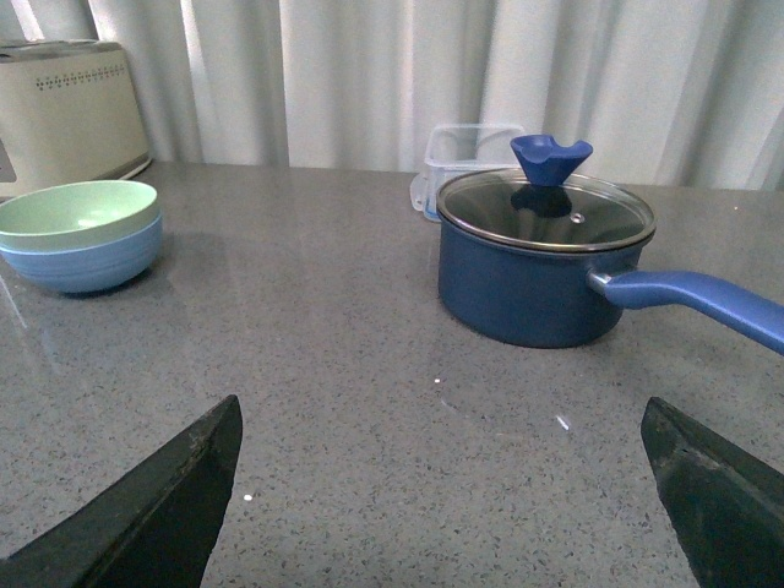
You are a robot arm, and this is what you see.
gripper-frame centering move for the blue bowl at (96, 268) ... 10.3 in to the left, then 4.5 in down
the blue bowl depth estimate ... 16.2 in
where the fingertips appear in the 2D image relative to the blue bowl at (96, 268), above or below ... below
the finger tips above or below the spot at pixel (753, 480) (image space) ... above
